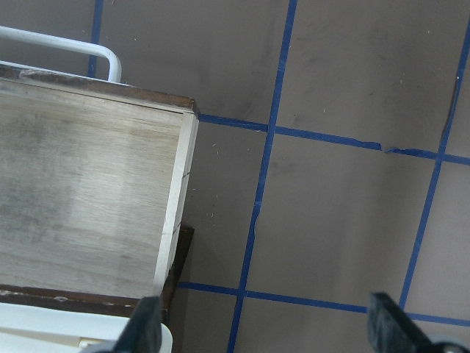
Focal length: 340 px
how do i move the hand so it points straight at the white bar handle seen at (10, 33), left/right and up/down
In centimetres, please. Round it. Number only. Count right and down as positive. -> [-21, -17]
